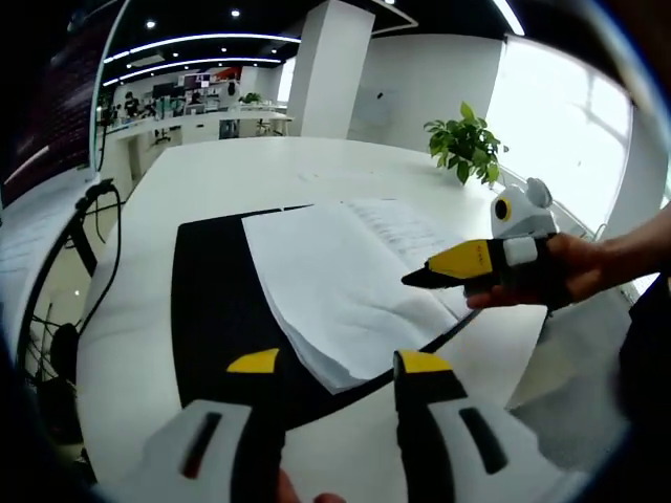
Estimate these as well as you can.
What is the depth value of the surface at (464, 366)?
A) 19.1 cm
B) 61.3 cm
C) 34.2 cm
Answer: A
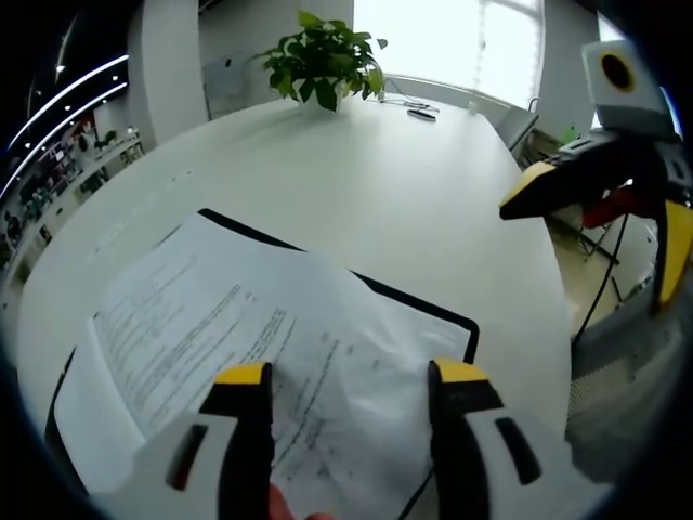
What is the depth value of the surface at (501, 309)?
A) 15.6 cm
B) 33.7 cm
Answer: A
